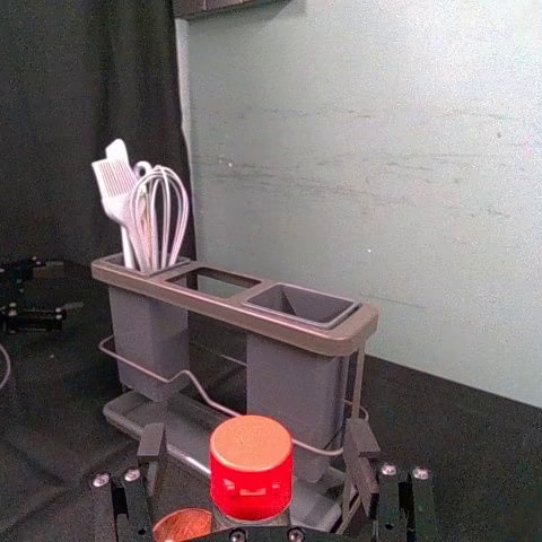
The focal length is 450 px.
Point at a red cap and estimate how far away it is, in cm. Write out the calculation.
Pixel: (251, 465)
Edges: (209, 468), (293, 468)
Apparent span = 293 − 209 = 84 px
True span ≈ 2.8 cm
Distance = focal length × true span / apparent span = 450 × 2.8 / 84 = 15.0 cm
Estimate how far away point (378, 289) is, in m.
0.833
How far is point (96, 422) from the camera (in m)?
0.432
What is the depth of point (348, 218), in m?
0.829
